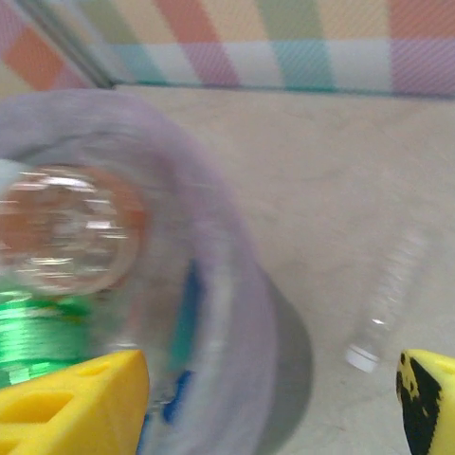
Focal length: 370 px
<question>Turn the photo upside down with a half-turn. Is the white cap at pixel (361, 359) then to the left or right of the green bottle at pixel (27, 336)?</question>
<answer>Left.</answer>
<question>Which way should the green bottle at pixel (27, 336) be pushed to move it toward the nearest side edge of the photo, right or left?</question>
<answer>Left.</answer>
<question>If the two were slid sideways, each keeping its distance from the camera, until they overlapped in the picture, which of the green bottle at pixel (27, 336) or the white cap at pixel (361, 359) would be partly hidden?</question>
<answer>The white cap.</answer>
